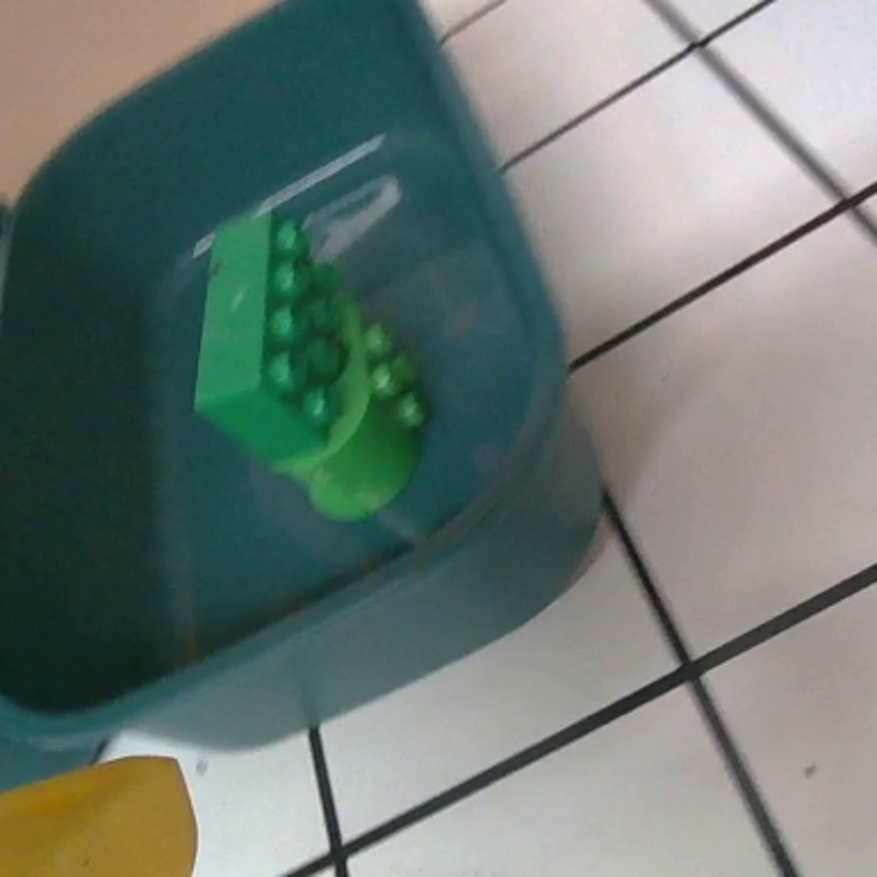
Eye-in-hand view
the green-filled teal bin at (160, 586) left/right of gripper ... left
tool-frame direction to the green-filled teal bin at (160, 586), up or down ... down
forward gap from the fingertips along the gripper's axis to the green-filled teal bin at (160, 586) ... 16.2cm
